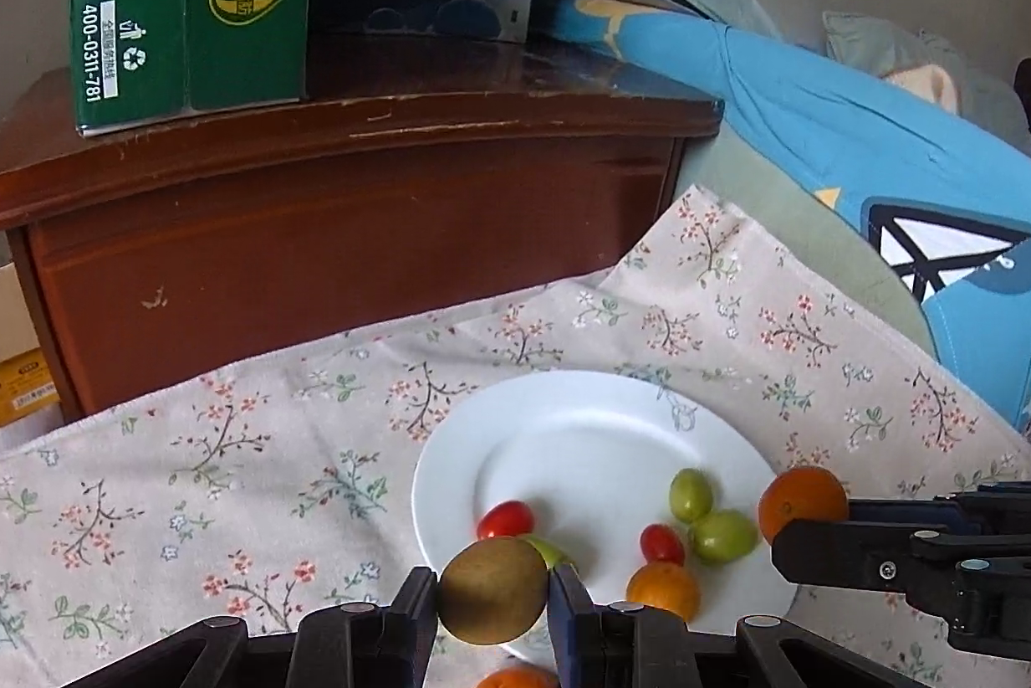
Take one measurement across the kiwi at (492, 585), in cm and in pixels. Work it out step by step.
Physical size ≈ 2.5 cm
Endpoints: (492, 538), (492, 644)
Size in the image = 644 − 538 = 106 px
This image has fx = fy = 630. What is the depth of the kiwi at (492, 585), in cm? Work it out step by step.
Distance = focal length × physical size ÷ size in the image = 630 × 2.5 ÷ 106 = 14.9 cm
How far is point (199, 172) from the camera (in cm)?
25.9
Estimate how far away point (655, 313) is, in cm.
46.4
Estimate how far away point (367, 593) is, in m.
0.273
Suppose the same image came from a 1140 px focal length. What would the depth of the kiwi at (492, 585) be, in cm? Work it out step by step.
Distance = focal length × physical size ÷ size in the image = 1140 × 2.5 ÷ 106 = 26.9 cm
